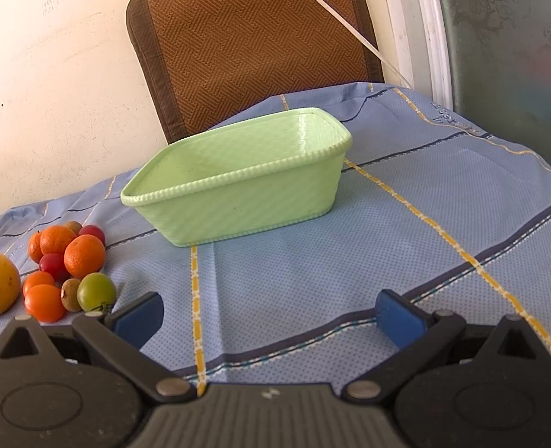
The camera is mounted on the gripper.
Between the point at (45, 167) and the wall @ (48, 8), the lens is nearest to the wall @ (48, 8).
The camera is separated from the point at (46, 112) by 423 mm.
From the lens, the point at (250, 228) is about 236 mm away.
The point at (241, 389) appears at a camera distance of 58 mm.
From the camera's viewpoint, the closer of the point at (30, 30) and the point at (402, 335) is the point at (402, 335).
The camera depth at the point at (175, 288) is 198 mm.
